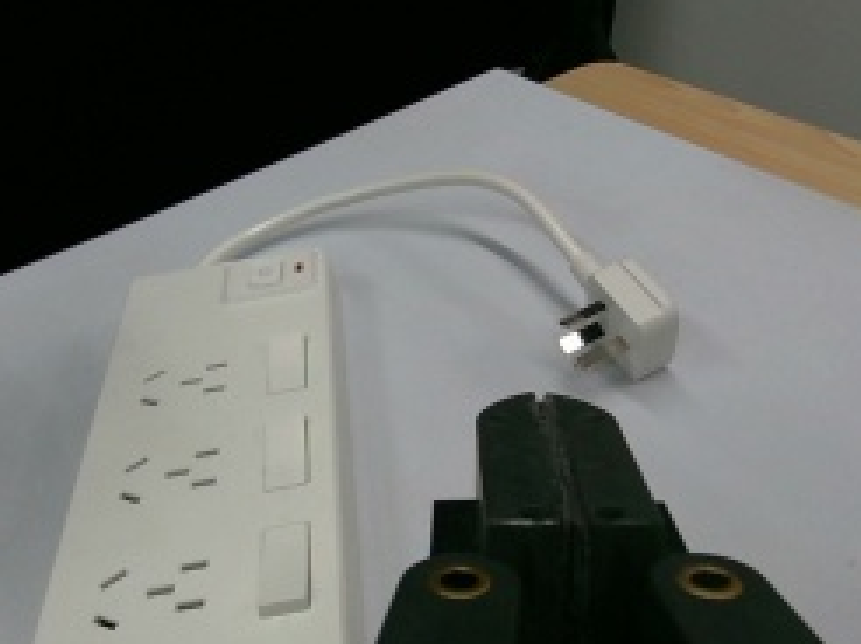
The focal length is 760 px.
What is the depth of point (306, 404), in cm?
25.8
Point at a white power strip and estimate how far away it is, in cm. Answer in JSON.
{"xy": [204, 568], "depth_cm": 21.5}
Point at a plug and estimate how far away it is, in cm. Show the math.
Pixel: (621, 327)
Endpoints: (581, 366), (660, 287)
Size in pixels = √((660 − 581)² + (366 − 287)²) = 112 px
Real size ≈ 4.2 cm
Depth = focal length × real size / size in pixels = 760 × 4.2 / 112 = 28.5 cm
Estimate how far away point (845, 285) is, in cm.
31.3
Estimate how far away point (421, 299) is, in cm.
33.6
